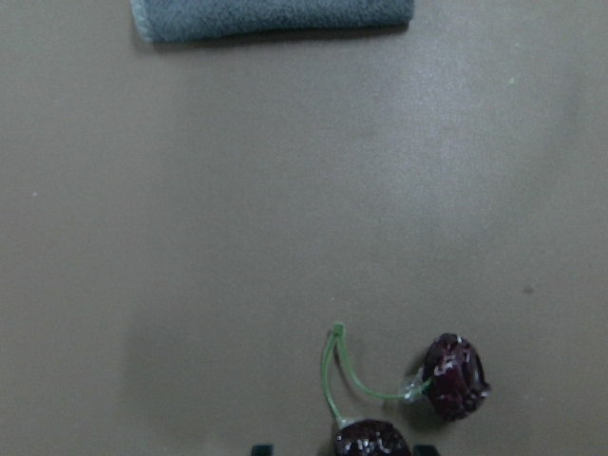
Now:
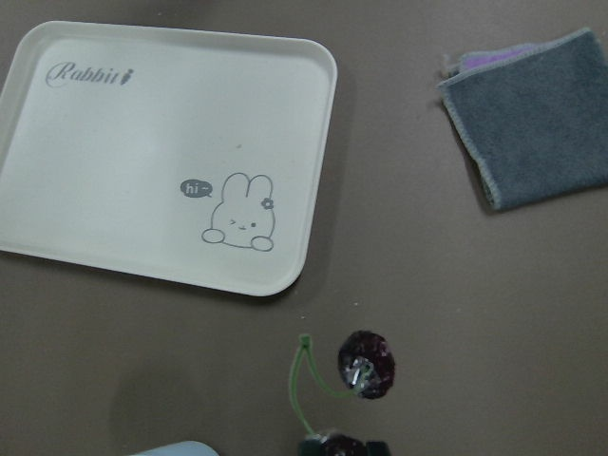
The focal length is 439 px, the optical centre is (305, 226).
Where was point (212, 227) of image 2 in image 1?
out of view
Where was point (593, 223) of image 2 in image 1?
[298, 89]
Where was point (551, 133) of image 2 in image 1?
out of view
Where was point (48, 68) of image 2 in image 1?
out of view
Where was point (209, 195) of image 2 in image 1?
out of view
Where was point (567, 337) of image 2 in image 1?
[198, 264]
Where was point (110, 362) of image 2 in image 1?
out of view
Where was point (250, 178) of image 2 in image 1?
out of view
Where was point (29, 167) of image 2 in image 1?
out of view
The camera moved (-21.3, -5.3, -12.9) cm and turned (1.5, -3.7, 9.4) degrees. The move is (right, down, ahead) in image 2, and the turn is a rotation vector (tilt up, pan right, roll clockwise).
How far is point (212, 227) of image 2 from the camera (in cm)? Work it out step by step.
Match in image 1: out of view, so can't triangulate
Estimated depth ~ 36.0 cm
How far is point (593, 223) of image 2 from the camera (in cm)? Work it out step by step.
Match in image 1: (298, 89)
Lens distortion: small
Corrected for the turn = (298, 89) rotated by (-1.5, 3.7, -9.4) degrees = (305, 102)
Disparity in x = 305 - 593 = -288 px
Pixels from centre = 305 - 305 = 0 px
Depth = (focal length * move right - pixels from centre * move ahead) / disparity = (439 * (-21.3) - 0 * (-12.9)) / (-288) = (-9350.7 - 0) / (-288) = -9350.7 / (-288) = 32.5 cm
